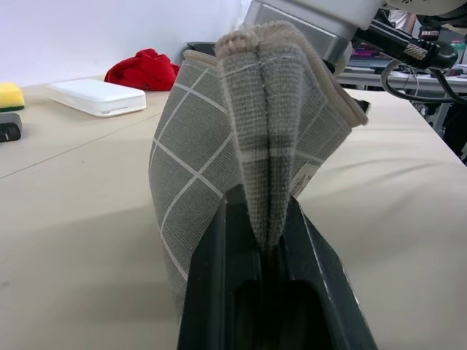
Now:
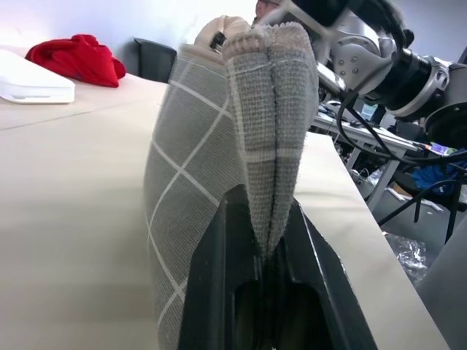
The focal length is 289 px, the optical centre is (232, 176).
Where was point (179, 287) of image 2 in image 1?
hidden
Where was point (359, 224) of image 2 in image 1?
[452, 181]
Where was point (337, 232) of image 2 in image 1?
[426, 191]
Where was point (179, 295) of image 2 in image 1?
hidden
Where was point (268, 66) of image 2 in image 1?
moved
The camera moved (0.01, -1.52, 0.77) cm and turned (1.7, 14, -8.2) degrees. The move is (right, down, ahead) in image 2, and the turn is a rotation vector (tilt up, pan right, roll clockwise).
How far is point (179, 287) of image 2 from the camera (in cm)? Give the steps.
Same point in image 1: hidden, so can't triangulate
Estimated depth ≈ 10.9 cm
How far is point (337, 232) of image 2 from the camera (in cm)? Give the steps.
Same point in image 1: (426, 191)
Lens distortion: small
Without the rotation = (426, 191) rotated by (-1.7, -14, 8.2) degrees = (333, 217)
Shift in y = 217 − 232 = -15 px
Pixels from centre = 217 − 176 = 41 px
Depth = (focal length × move down − pixels from centre × move ahead) / shift = (289 × (-1.52) − 41 × 0.77) / (-15) = (-439.28 − 31.57) / (-15) = -470.85 / (-15) = 31.4 cm
